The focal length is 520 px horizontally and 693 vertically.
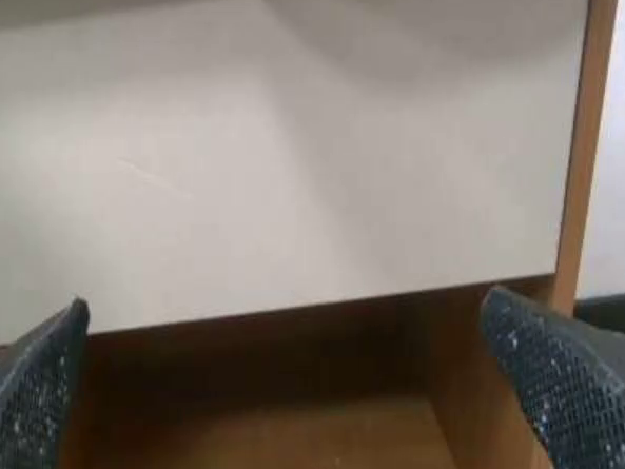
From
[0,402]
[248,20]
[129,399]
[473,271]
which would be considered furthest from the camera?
[129,399]

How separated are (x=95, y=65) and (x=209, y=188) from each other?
0.241ft

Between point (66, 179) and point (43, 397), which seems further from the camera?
point (66, 179)

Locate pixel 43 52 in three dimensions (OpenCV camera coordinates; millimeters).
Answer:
(-132, -68, 240)

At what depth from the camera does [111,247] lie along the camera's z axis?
0.27 m

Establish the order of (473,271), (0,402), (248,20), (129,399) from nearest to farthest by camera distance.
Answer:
(0,402), (248,20), (473,271), (129,399)

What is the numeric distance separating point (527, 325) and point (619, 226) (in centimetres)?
68.7

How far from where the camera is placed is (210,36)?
9.86 inches

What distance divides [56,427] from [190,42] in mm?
180

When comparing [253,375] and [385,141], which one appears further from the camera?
[253,375]

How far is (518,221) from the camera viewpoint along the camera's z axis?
0.995ft

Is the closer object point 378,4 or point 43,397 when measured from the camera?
point 43,397

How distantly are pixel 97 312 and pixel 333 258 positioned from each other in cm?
13.8

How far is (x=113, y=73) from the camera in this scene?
24.9 cm

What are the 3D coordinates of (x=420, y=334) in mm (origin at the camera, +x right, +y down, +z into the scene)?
(118, 85, 590)

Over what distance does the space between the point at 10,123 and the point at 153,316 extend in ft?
0.36

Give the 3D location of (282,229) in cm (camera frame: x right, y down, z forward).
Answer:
(-1.7, -0.2, 28.6)

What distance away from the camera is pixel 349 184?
28.3 cm

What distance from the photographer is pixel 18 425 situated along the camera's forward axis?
0.287 ft

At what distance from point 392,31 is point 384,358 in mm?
410

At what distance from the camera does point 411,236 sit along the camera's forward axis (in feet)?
0.98

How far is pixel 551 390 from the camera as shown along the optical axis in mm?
111

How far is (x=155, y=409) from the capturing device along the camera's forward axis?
56.8 centimetres
